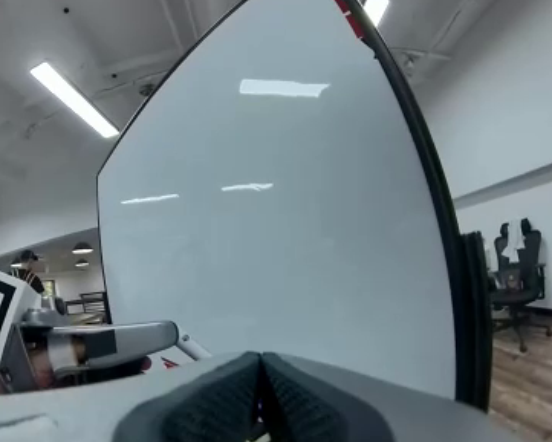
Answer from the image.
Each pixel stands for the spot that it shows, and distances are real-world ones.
Point (338, 205) and point (185, 251) sit about 34.5 cm from each other.
The distance of point (98, 269) from point (46, 224) is about 127.2 cm.
Measured from the camera, point (217, 83) is 43.3 cm away.
The depth at point (98, 269) is 359.3 cm.
The distance from the camera to point (338, 205) is 29.3 cm.
